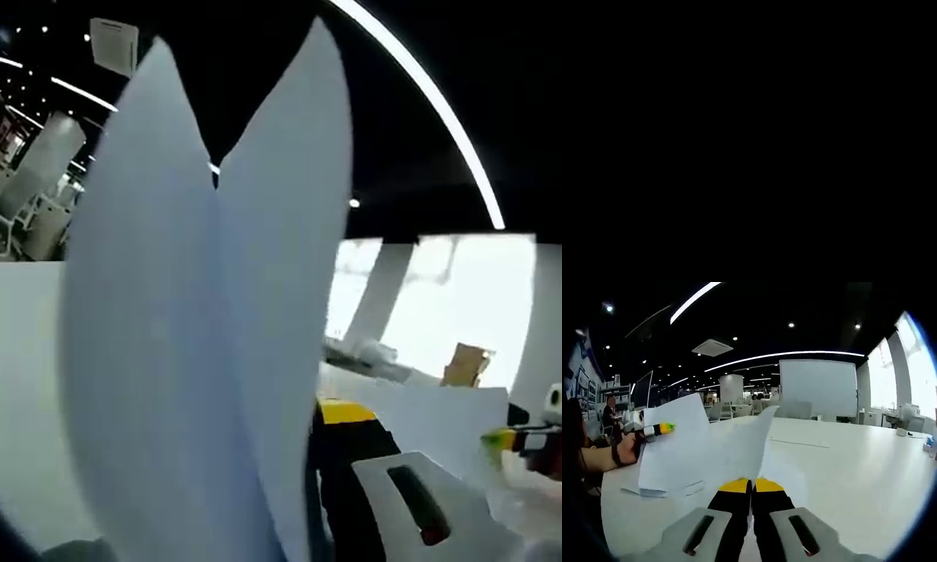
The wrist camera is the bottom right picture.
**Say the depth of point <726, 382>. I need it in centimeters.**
It's roughly 500.8 cm from the lens.

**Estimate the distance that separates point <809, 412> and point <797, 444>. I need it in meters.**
About 0.678 m.

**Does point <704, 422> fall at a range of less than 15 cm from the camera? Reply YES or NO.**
NO.

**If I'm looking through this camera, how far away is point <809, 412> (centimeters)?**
Point <809, 412> sits about 98.5 cm away.

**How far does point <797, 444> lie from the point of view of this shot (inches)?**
It's 16.9 in away.

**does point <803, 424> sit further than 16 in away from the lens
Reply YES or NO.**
YES.

